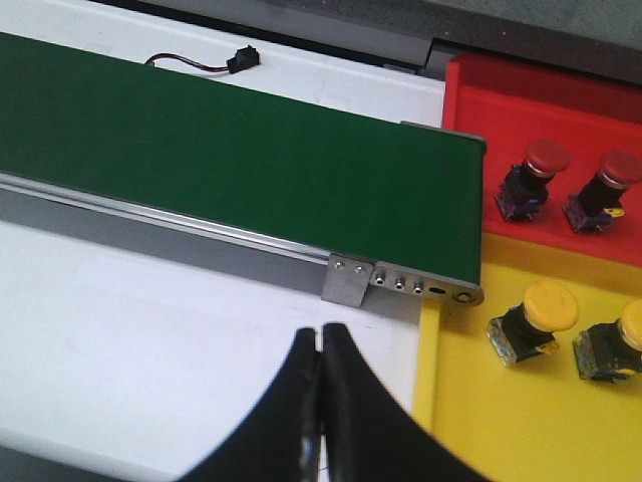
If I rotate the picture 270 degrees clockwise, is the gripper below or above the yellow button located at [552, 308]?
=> below
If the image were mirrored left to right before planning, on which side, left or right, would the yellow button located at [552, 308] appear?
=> left
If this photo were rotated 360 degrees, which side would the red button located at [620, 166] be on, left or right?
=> right
